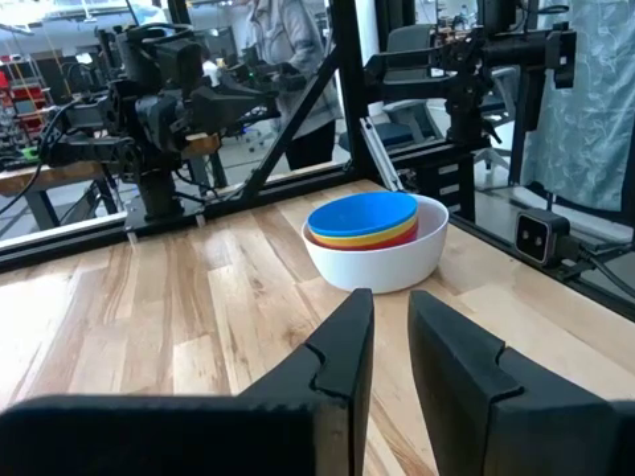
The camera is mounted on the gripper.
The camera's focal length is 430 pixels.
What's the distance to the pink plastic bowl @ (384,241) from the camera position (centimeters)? 41.5 centimeters
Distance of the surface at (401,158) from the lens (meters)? 0.834 meters
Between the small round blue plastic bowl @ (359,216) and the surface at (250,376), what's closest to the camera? the surface at (250,376)
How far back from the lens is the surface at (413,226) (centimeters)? 42.8 centimeters
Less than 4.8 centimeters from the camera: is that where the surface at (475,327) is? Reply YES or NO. NO
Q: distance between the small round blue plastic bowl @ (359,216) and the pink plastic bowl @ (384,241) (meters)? 0.108 meters
